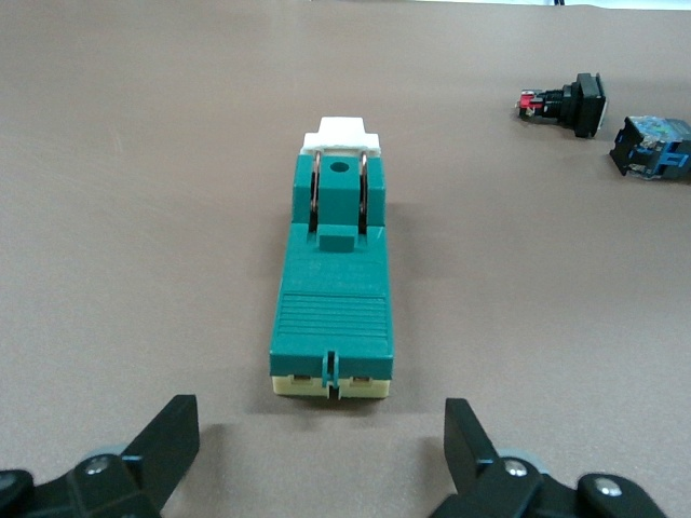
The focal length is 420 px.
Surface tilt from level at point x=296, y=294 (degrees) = 3
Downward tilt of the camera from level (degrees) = 44
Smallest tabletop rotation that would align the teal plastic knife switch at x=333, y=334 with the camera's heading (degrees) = 1
